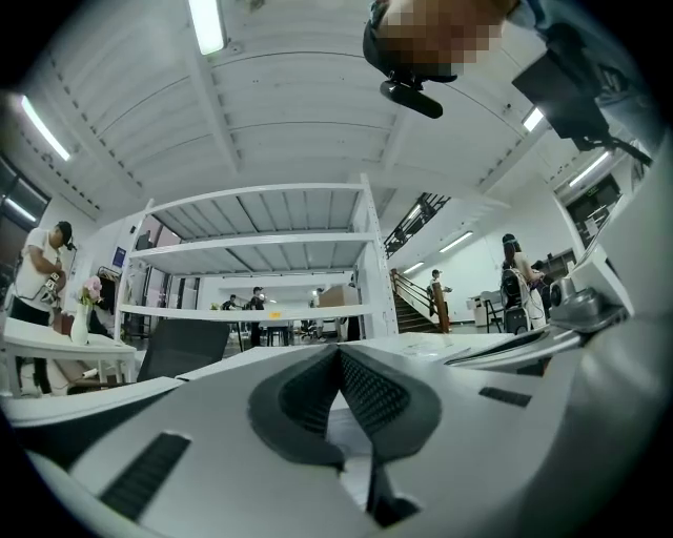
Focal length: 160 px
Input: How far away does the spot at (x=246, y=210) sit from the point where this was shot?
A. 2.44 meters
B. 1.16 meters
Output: B
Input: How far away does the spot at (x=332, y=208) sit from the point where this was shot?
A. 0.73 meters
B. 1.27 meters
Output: B
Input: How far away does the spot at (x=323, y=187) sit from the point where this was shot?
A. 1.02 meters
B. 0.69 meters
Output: A
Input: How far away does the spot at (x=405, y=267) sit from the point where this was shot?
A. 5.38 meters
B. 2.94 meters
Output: A
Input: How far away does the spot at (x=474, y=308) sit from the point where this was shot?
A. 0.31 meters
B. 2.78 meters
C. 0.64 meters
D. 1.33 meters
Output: B
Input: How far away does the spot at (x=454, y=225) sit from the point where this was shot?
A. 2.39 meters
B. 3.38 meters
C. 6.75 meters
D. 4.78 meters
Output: B
